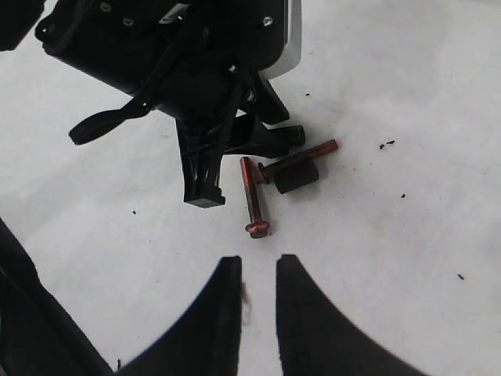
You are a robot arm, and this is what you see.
**how big is the sleeve lengthwise
1: 0.8 inches
2: 1.4 inches**
2

**What's the camera depth reading for the sleeve?
1: 6.6 inches
2: 20.9 inches
3: 3.7 inches
4: 11.8 inches**
4

**Planning a pinch grasp on the sleeve: how wide is it?
1: 3.0 inches
2: 0.7 inches
3: 1.5 inches
4: 6.1 inches**
2

